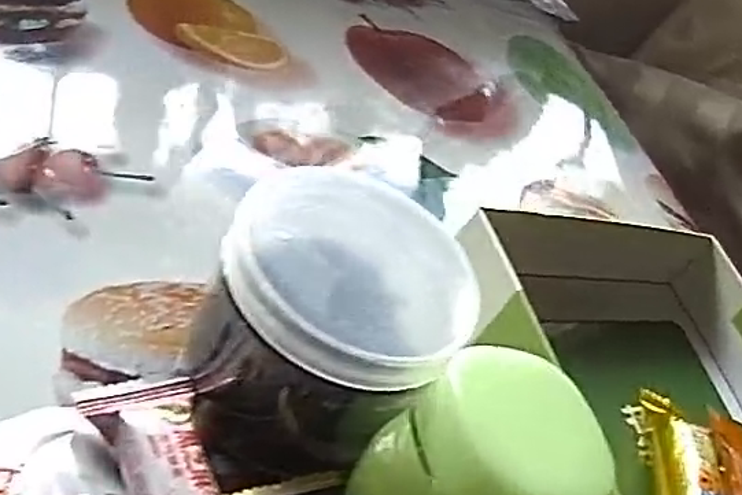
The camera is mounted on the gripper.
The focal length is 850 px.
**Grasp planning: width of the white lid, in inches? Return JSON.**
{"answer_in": 2.7}

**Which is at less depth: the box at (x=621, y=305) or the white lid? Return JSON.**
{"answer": "white lid"}

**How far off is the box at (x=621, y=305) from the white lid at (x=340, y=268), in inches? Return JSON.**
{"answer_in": 7.5}

